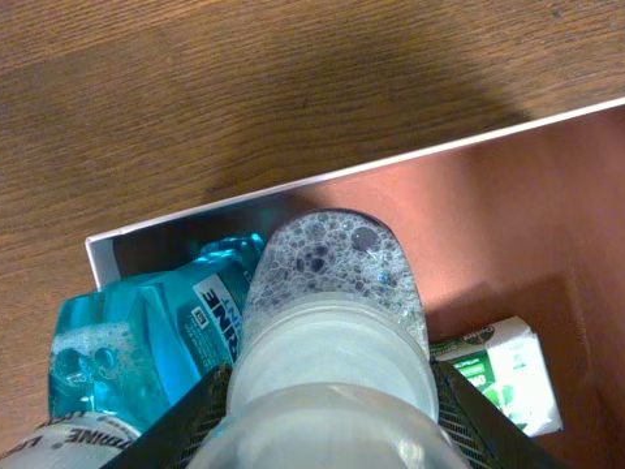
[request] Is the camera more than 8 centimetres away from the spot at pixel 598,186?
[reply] Yes.
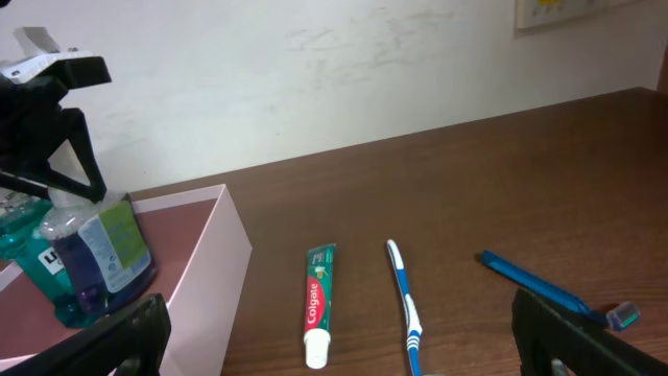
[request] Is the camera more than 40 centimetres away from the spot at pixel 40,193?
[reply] No.
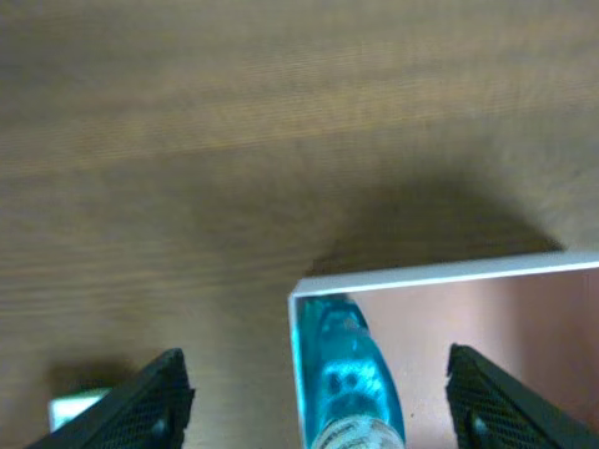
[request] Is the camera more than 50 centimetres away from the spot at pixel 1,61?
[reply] No.
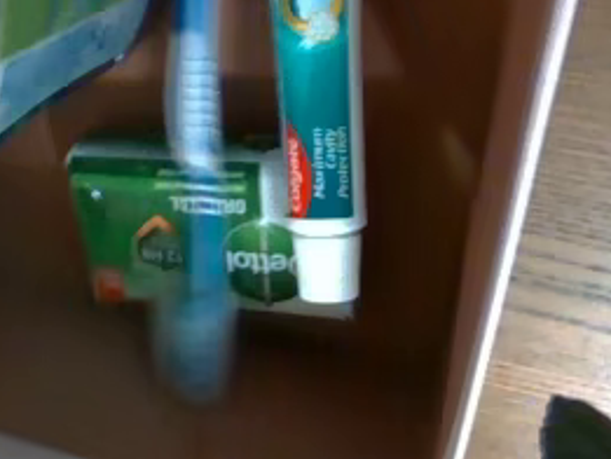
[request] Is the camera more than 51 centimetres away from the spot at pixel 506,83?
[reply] No.
